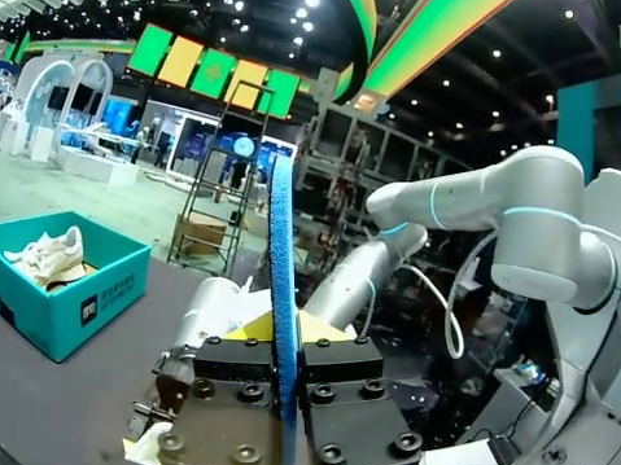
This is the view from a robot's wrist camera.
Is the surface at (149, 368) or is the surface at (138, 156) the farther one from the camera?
the surface at (138, 156)
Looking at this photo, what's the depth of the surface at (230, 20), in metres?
5.04 m or so.
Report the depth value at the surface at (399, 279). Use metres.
The surface at (399, 279) sits about 2.64 m away.
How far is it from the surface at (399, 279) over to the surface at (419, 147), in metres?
1.30 m or so.
